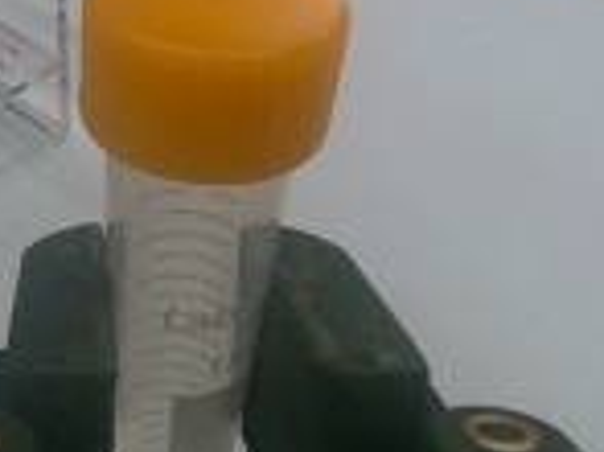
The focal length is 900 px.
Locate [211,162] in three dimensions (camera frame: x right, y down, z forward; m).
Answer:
(-0.007, -0.005, 0.065)

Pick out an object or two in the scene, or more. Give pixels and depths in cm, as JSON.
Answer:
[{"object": "orange-capped tube", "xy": [191, 330], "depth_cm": 8.1}]

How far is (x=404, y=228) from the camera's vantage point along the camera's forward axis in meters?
0.291

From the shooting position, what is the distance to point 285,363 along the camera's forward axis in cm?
8.5

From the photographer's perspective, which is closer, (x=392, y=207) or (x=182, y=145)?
(x=182, y=145)

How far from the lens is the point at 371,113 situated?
33.1cm

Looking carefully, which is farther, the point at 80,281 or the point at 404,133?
the point at 404,133

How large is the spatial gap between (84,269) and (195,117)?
0.032 m

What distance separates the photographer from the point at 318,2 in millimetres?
66

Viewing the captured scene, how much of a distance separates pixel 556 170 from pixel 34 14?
17.8 cm

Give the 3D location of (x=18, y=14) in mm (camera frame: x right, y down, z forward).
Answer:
(-82, -62, 255)

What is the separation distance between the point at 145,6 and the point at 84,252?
0.118ft

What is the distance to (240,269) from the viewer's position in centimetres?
7.8

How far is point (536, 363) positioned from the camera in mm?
260

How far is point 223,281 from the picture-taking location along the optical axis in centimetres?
7.8

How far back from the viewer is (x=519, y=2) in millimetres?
397
